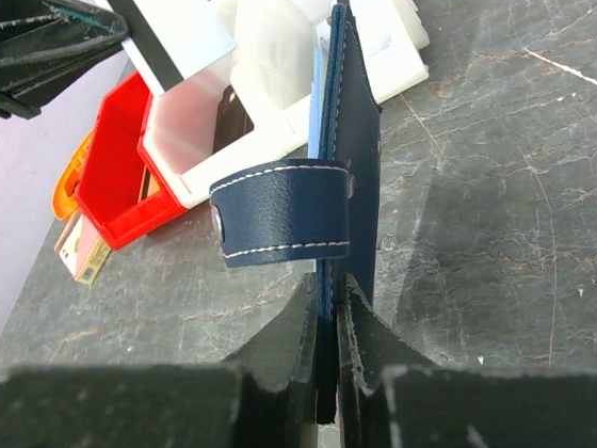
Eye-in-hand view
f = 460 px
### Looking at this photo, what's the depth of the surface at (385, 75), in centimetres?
29.9 centimetres

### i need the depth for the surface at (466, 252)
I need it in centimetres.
25.0 centimetres

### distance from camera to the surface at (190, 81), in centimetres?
47.2 centimetres

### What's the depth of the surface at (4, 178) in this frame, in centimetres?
76.6 centimetres

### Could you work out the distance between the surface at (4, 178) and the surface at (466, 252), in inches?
30.2 inches

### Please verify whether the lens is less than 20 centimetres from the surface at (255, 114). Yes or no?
no

